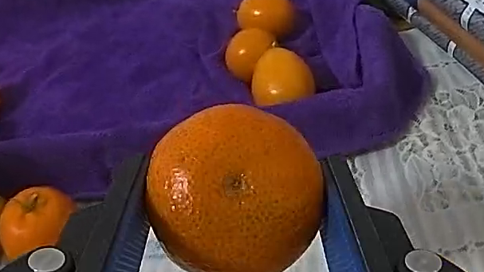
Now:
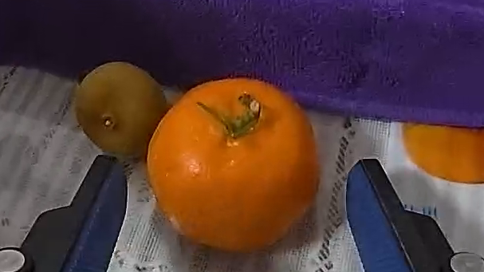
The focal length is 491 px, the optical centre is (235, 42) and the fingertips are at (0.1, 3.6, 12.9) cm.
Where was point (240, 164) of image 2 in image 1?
[31, 225]
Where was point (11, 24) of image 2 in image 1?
out of view
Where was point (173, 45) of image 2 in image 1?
[12, 179]
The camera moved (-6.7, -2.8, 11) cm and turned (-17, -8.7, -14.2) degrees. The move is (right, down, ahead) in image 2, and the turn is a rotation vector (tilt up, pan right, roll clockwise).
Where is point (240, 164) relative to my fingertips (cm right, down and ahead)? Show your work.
In image 1: (31, 225)
Lens distortion: too large to triangulate
Depth: about 10.2 cm
Right of the camera = (x - centre x) * depth / focal length = (240 - 235) * 10.2 / 491 = 0.1 cm
Down from the camera = (y - centre y) * depth / focal length = (164 - 42) * 10.2 / 491 = 2.5 cm
Offset = (right, down, depth) - fingertips = (0.1, 2.5, 10.2) - (0.1, 3.6, 12.9) = (0.0, -1.1, -2.7) cm
If I closed now, would that point be between the fingertips? maybe
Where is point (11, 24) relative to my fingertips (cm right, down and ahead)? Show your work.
In image 1: out of view, so can't triangulate
Depth: about 16.0 cm
Right of the camera: about -7.9 cm
Down from the camera: about -0.6 cm
Offset = (right, down, depth) - fingertips = (-7.9, -0.6, 16.0) - (0.1, 3.6, 12.9) = (-8.0, -4.2, 3.1) cm
If I closed now, would that point be between the fingertips? no
